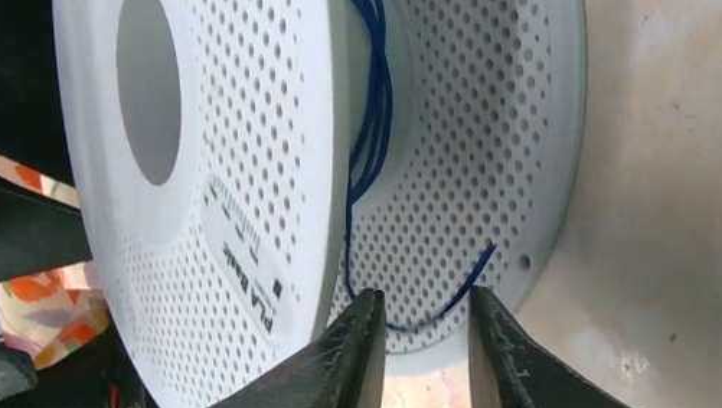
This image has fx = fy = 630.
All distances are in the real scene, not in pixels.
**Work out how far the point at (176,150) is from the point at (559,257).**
101 millimetres

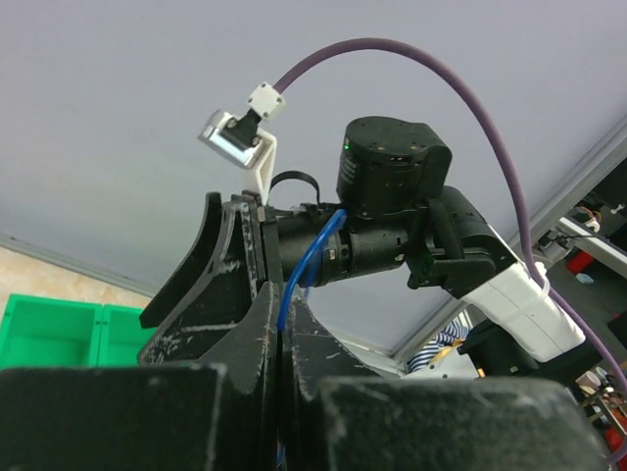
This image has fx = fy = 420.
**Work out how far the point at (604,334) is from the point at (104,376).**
4355 millimetres

